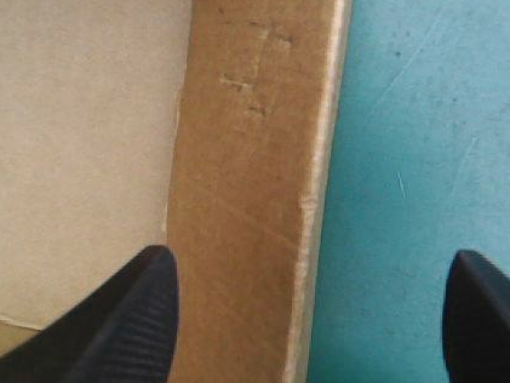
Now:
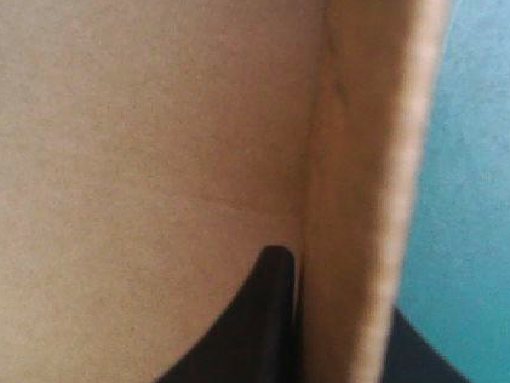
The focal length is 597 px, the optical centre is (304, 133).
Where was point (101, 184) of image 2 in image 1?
[109, 227]
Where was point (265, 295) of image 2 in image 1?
on the gripper
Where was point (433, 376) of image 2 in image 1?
on the gripper
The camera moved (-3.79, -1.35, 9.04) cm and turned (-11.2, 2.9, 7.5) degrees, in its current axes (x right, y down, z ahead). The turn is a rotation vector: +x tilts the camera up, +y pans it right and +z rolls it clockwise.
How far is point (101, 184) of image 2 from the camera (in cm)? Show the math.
In image 1: (109, 227)
Lens distortion: small
With the camera's turn undone = (109, 227) rotated by (11.2, -2.9, -7.5) degrees = (85, 137)
Shift in y = 137 - 184 = -47 px
Pixels from centre = 137 - 133 = 4 px
Depth = (focal length × move down - pixels from centre × move ahead) / shift = (597 × (-1.35) - 4 × 9.04) / (-47) = (-805.95 - 36.16) / (-47) = -842.11 / (-47) = 17.9 cm
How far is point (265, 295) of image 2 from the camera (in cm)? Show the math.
In image 1: it moves with the camera, so can't triangulate
Depth by eye ≈ 9.7 cm
